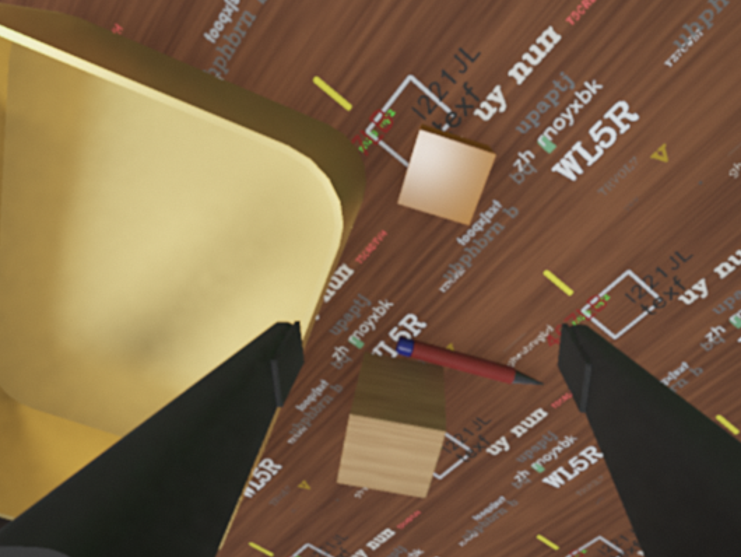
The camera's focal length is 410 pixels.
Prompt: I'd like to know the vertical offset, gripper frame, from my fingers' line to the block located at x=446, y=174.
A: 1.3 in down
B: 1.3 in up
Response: B

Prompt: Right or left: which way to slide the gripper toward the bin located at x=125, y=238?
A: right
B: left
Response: B

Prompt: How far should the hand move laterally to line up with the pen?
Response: 0.8 in to the right

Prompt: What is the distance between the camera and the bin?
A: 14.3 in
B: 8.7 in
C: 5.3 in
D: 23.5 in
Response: B

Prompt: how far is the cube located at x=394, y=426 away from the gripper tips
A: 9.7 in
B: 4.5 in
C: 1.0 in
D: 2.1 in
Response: B

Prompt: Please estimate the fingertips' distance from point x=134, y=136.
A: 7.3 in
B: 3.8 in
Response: A

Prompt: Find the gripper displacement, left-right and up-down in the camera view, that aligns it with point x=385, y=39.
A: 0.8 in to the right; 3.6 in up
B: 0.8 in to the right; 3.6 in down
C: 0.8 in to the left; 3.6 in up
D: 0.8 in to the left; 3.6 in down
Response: C

